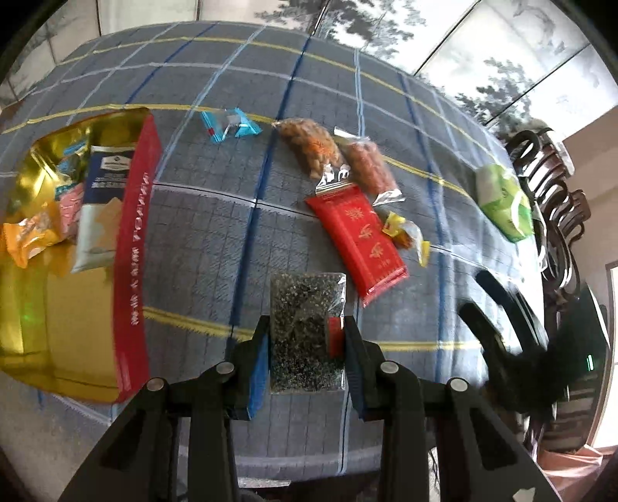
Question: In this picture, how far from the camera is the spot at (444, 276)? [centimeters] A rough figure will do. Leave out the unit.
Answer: 24

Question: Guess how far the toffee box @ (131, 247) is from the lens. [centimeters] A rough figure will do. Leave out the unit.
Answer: 13

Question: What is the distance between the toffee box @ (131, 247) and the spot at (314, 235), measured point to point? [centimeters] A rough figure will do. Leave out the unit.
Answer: 15

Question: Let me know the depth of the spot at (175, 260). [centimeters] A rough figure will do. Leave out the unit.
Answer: 17

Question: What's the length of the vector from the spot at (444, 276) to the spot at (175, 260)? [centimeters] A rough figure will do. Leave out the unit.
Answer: 27

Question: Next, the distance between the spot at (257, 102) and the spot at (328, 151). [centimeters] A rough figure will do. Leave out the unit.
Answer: 12

